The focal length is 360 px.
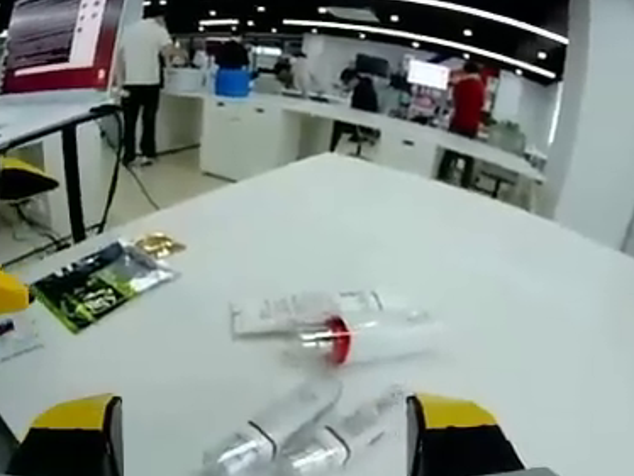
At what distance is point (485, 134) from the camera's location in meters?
3.89

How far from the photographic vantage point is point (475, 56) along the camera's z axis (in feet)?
17.23

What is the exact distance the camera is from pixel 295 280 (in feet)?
1.47

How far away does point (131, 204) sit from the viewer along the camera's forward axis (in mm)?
2299

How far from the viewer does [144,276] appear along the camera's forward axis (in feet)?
1.27

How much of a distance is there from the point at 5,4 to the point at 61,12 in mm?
5497

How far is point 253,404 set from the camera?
26.4 cm

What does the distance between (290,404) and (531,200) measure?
2.65 m

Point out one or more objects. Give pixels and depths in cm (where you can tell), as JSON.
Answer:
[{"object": "white table", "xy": [599, 353]}, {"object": "white tube", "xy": [302, 310], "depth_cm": 35.7}, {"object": "dark packet", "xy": [104, 282], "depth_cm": 36.0}, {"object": "monitor", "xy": [70, 27], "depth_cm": 44.0}, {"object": "red cap", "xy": [339, 341], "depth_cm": 31.3}]

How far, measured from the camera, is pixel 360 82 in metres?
3.88

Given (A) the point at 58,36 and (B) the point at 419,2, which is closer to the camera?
(A) the point at 58,36

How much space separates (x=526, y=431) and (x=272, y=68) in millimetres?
5916

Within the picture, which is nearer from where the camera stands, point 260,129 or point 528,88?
point 260,129

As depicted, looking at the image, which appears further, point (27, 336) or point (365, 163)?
point (365, 163)

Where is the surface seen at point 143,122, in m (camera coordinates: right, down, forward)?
(-1.643, -1.136, 3.044)

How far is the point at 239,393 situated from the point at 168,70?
11.665 ft

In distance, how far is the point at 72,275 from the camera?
14.00 inches

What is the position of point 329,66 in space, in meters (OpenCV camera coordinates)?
(0.281, -2.778, 5.381)
